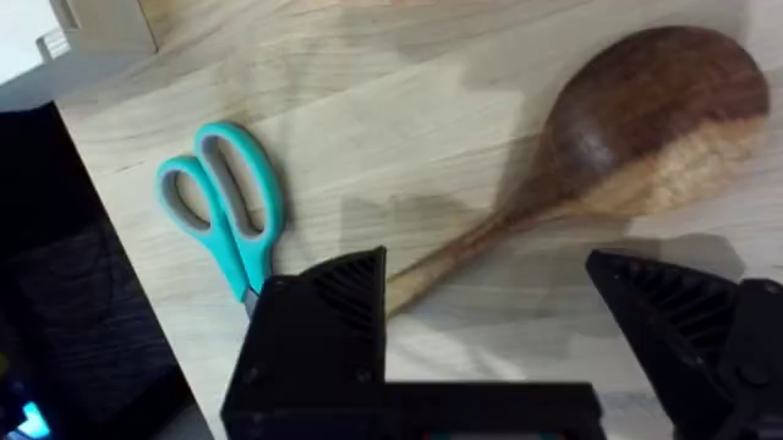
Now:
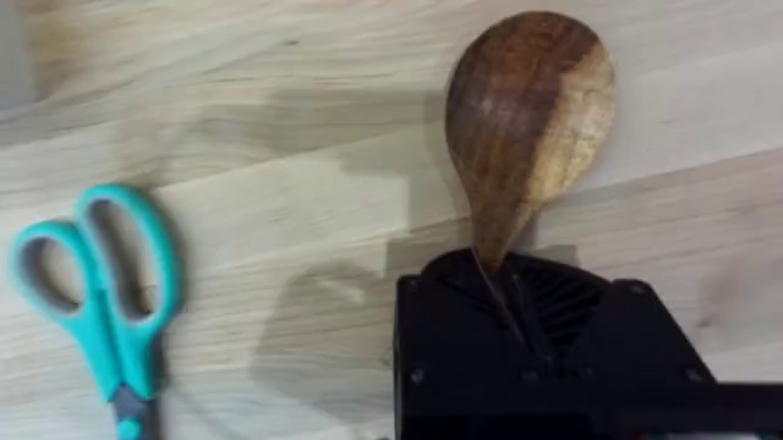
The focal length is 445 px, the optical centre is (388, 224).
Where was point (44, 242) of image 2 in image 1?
[177, 174]
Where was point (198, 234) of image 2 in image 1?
[292, 162]
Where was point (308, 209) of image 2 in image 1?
[384, 134]
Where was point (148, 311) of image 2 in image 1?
[260, 229]
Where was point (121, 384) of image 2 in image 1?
[248, 289]
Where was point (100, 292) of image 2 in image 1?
[223, 215]
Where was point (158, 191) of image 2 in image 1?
[256, 125]
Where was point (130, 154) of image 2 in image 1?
[229, 94]
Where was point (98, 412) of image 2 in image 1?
[233, 309]
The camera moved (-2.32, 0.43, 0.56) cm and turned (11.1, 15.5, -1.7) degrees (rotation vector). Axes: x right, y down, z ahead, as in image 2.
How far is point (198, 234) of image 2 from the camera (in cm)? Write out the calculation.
Same point in image 1: (292, 162)
Lens distortion: small
Corrected for the turn = (292, 162) rotated by (-11.1, -15.5, 1.7) degrees = (157, 242)
Parallax in x = 157 - 198 = -41 px
Pixels from centre = 157 - 388 = -231 px
Depth = (focal length * move right - pixels from centre * move ahead) / parallax = (445 * (-2.32) - (-231) * 0.56) / (-41) = (-1032.4 - (-129.36)) / (-41) = -903.04 / (-41) = 22.0 cm
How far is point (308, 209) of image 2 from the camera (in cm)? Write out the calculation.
Same point in image 1: (384, 134)
Lens distortion: small
Corrected for the turn = (384, 134) rotated by (-11.1, -15.5, 1.7) degrees = (263, 218)
Parallax in x = 263 - 308 = -45 px
Pixels from centre = 263 - 388 = -125 px
Depth = (focal length * move right - pixels from centre * move ahead) / parallax = (445 * (-2.32) - (-125) * 0.56) / (-45) = (-1032.4 - (-70)) / (-45) = -962.4 / (-45) = 21.4 cm
